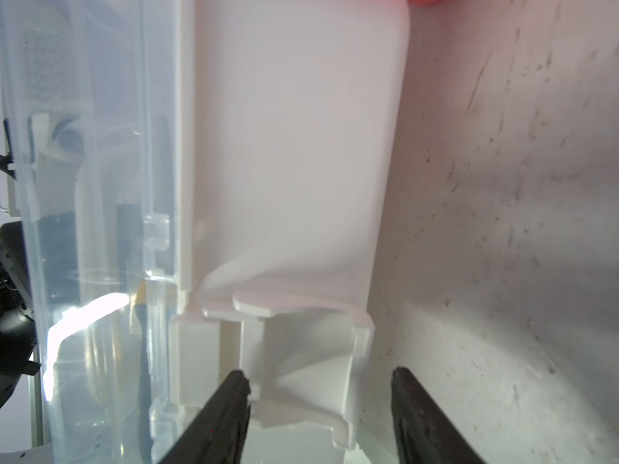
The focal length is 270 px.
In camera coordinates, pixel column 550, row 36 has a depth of 9 cm.
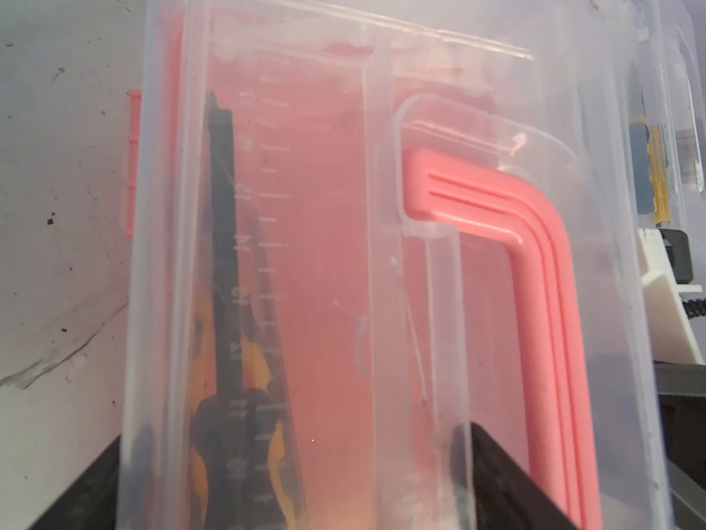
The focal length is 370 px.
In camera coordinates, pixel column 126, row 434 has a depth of 8 cm.
